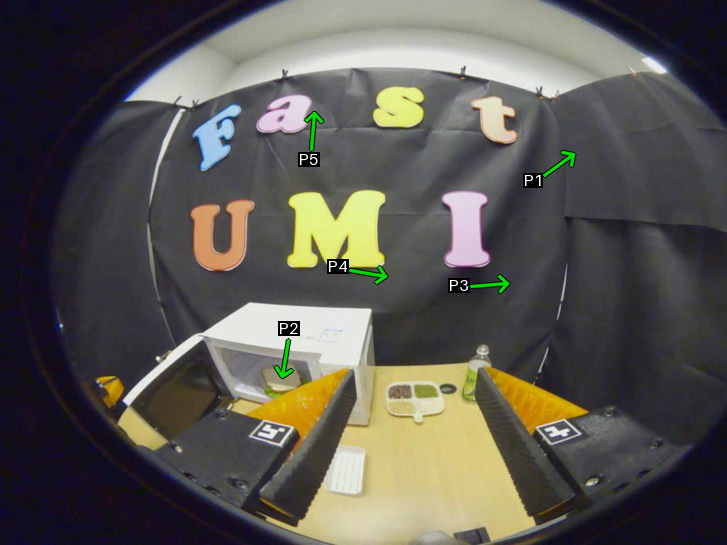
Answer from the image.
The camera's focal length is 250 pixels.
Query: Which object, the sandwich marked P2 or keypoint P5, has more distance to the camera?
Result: Keypoint P5
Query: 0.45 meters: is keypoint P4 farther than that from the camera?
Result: Yes
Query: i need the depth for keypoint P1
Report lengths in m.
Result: 0.585 meters
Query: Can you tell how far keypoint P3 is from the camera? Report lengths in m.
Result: 0.808 meters
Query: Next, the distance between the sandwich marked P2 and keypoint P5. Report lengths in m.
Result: 1.080 meters
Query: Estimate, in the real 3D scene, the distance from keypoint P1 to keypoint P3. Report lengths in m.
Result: 0.717 meters
